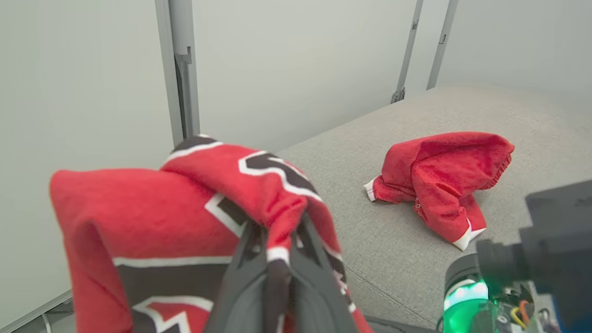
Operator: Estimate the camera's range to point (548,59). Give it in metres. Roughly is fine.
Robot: 1.22 metres
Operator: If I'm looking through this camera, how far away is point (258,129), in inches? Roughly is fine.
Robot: 38 inches
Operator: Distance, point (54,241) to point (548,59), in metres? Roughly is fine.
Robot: 1.54 metres
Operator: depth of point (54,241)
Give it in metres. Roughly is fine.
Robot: 0.61 metres
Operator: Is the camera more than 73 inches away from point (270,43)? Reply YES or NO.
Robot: NO
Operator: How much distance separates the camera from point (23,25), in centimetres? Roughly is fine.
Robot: 48 centimetres
